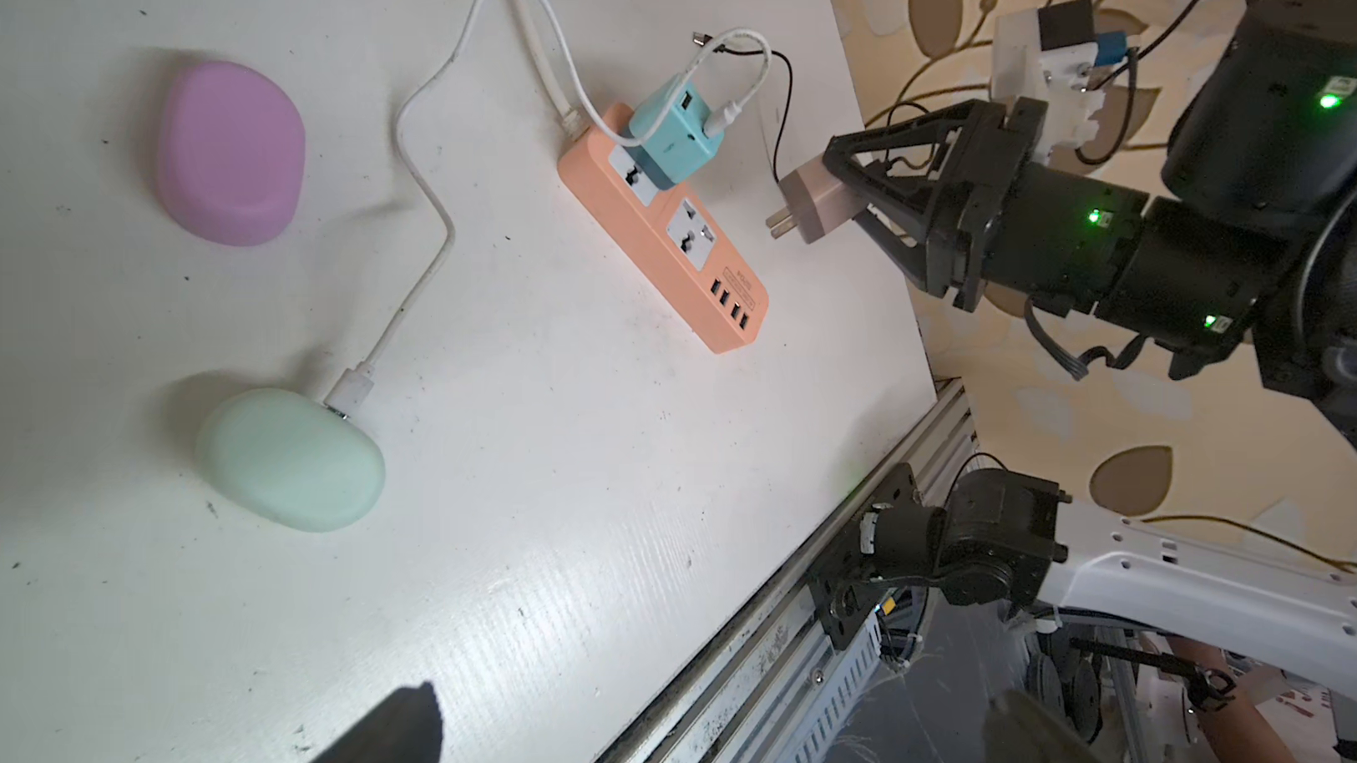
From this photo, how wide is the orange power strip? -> Approx. 57 millimetres.
